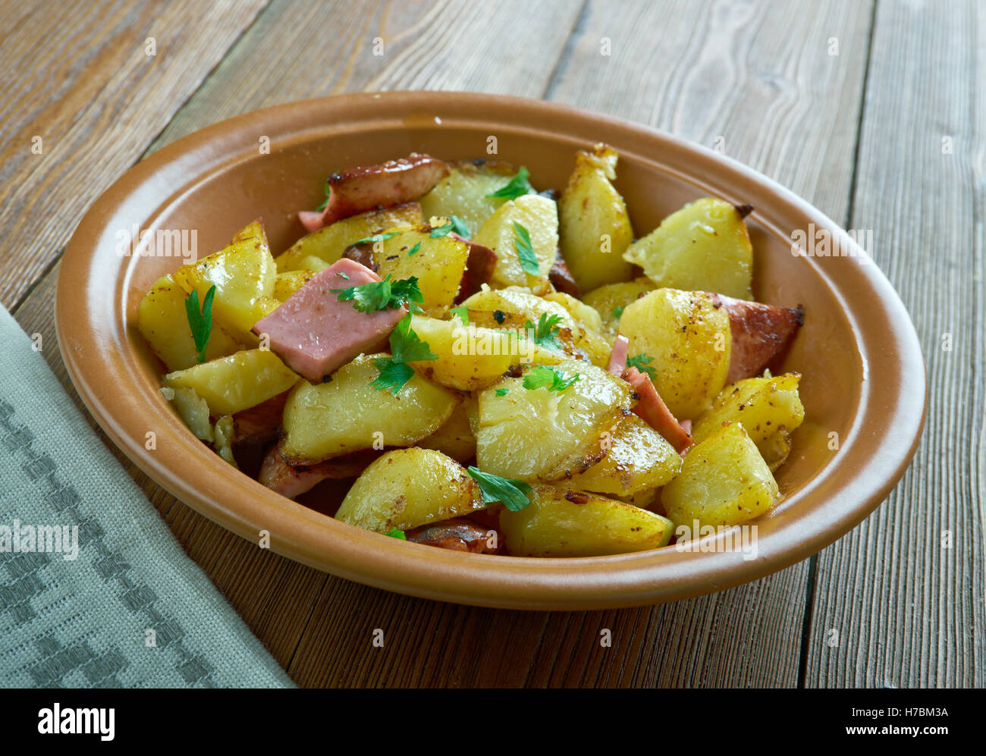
camera to the roasted potato wedge located at <359, 413> distance pls
A rough figure will do. Answer in a sentence.
The camera is 336mm from the roasted potato wedge located at <359, 413>.
Can you tell how far the pink ham slice located at <375, 188> is from the camera? A rough figure will do. Tell me briefly.
Maybe 395mm.
Along the viewing direction, how far away is the sliced sausage piece located at <326, 322>? A rough figure will do. Tell me briefly.
Maybe 336mm.
At what distance from the camera does the golden potato chunk located at <581, 525> appear? A rough figure will do. Tell me briefly.
324mm from the camera.
depth check: the chopped parsley garnish located at <383, 295> vs point <366, 61>, which is farther
Answer in a sentence.
The more distant is point <366, 61>.
Distance of point <416, 471> from the lens? A rough figure will do. Tell me briefly.
Around 326mm.
camera to point <227, 48> distance pls
A rough figure will do. Tell me briefly.
529mm from the camera.
